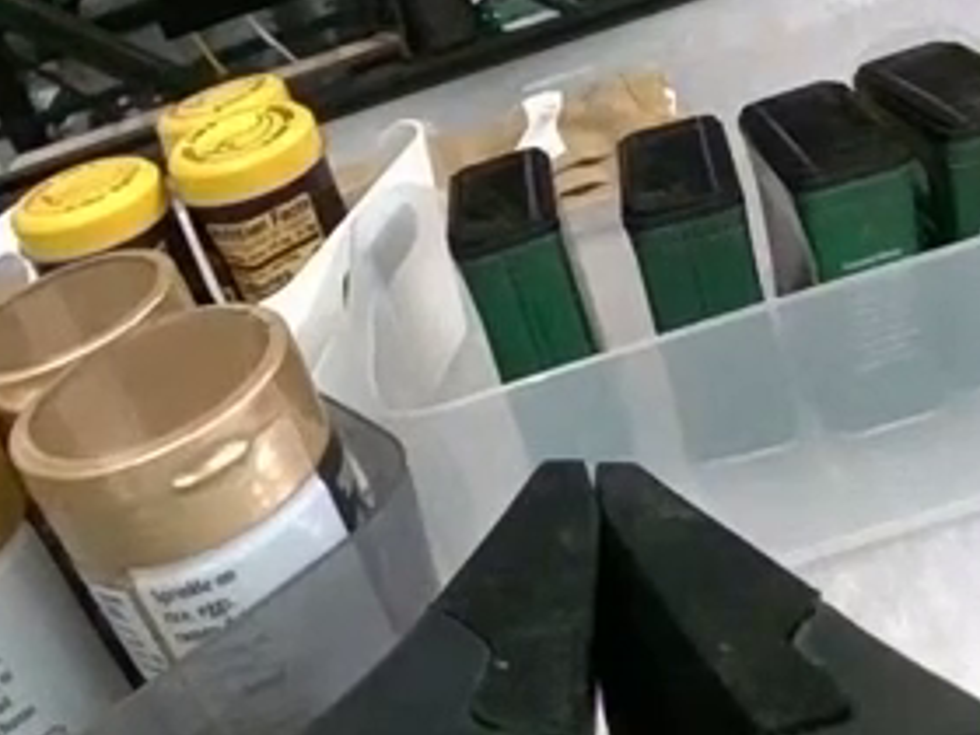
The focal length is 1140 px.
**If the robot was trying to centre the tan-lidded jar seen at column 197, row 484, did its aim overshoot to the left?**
No

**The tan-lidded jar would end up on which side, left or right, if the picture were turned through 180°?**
Right

